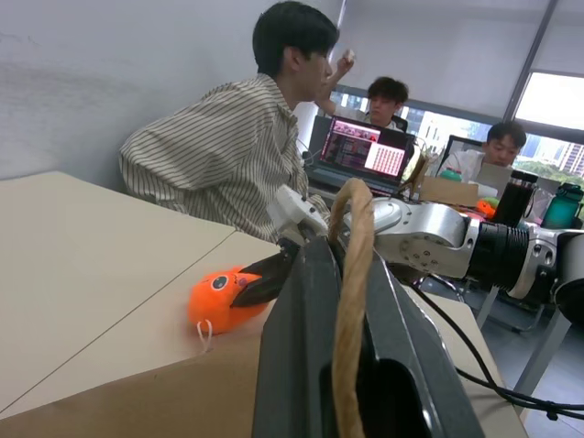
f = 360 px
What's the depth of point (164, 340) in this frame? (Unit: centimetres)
Around 37.5 centimetres.
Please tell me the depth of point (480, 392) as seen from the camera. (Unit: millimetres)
389 millimetres or so.
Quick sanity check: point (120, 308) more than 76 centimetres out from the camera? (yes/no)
No
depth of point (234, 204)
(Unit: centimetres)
I'd estimate 93.8 centimetres.
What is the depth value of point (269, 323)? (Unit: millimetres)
76 millimetres or so.
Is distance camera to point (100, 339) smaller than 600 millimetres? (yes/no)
Yes
